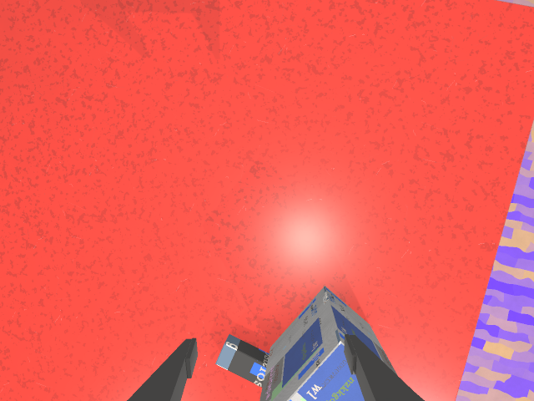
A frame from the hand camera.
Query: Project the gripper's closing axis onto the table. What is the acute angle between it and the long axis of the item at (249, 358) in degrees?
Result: 25°.
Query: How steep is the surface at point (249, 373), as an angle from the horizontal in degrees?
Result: 0°.
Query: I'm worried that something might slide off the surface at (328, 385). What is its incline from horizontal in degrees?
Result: 0°.
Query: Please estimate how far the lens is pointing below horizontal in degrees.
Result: 84°.
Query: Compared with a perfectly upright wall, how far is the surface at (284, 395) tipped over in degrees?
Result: 0°.
